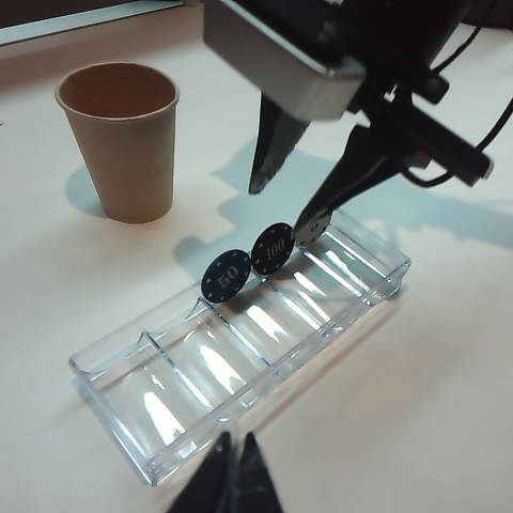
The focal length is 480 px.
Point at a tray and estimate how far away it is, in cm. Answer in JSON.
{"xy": [136, 401], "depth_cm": 26.1}
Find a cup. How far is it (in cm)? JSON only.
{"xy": [122, 139], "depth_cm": 29.5}
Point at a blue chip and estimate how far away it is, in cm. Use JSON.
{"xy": [226, 277], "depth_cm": 29.9}
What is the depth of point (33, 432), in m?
0.247
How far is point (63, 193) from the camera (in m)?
0.371
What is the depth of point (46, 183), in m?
0.379
